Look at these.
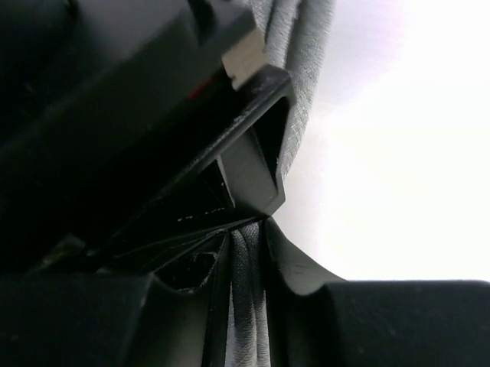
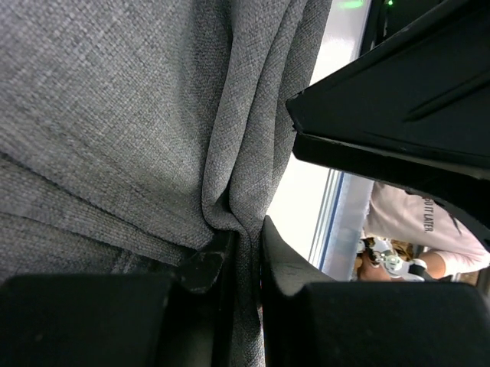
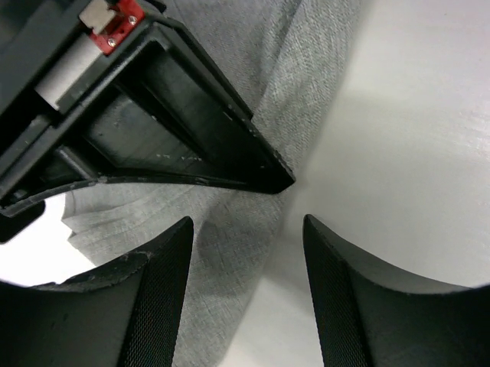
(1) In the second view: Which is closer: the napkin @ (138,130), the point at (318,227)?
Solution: The napkin @ (138,130)
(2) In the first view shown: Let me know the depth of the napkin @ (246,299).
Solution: 4.7 in
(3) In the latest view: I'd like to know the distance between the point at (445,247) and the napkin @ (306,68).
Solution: 3.8 in
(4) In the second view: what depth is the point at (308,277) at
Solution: 3.1 in
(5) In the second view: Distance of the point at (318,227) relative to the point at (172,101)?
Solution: 11.0 in
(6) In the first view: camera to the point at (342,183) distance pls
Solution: 5.5 in
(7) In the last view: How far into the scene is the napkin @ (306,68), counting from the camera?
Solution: 5.5 in
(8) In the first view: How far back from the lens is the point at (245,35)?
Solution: 2.0 in
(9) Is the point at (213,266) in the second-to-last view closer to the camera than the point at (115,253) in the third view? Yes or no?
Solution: Yes
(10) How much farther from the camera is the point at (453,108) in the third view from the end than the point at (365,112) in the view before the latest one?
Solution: 1.2 in
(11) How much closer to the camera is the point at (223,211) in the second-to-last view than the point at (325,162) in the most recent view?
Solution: 0.9 in
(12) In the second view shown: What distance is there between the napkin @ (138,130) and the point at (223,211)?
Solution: 2.0 in
